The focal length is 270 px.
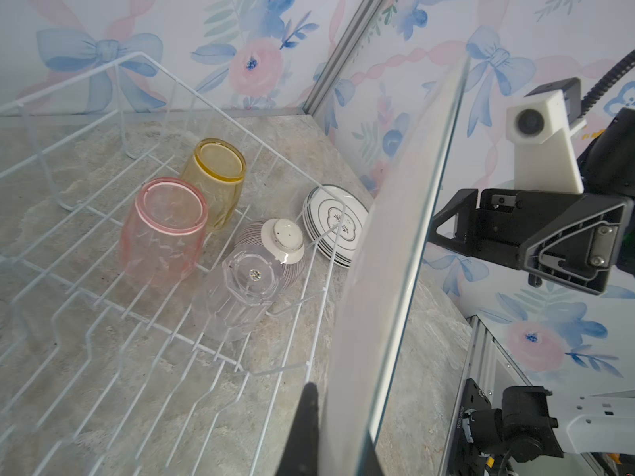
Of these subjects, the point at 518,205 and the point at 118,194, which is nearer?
the point at 518,205

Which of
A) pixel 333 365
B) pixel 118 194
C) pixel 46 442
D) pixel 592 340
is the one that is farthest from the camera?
pixel 592 340

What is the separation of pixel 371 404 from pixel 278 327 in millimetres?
350

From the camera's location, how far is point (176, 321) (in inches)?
12.56

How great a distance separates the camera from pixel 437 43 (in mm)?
584

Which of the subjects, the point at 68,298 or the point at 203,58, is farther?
the point at 203,58

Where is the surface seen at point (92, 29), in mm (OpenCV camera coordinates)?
(-278, -242, 343)

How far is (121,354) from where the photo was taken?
0.27 metres

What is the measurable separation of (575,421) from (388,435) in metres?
0.26

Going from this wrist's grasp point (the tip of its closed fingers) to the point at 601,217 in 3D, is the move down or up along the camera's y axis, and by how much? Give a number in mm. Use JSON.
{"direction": "up", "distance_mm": 66}

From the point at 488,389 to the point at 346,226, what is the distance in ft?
1.55

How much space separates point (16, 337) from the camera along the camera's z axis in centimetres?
24.2

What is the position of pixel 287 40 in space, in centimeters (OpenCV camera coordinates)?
(-6.2, -38.4, 56.7)

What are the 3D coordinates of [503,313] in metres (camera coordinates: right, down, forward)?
(0.491, 0.186, 0.687)

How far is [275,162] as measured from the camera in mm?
566

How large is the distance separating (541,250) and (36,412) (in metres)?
0.41

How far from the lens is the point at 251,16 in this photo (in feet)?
1.55

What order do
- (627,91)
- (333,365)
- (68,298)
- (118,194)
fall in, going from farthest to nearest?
(627,91)
(118,194)
(68,298)
(333,365)

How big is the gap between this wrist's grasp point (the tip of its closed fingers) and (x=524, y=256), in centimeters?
16.7

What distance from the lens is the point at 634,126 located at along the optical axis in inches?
8.55

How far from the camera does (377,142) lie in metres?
0.73

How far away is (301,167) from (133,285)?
403 millimetres

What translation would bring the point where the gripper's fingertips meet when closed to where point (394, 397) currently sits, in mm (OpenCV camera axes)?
(128, 197, 345)

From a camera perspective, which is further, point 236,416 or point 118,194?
point 118,194

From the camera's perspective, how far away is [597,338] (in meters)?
0.59

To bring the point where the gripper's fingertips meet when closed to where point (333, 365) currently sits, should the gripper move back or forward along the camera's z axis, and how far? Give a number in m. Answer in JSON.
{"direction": "back", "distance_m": 0.024}

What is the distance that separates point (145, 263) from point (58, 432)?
14.6 centimetres
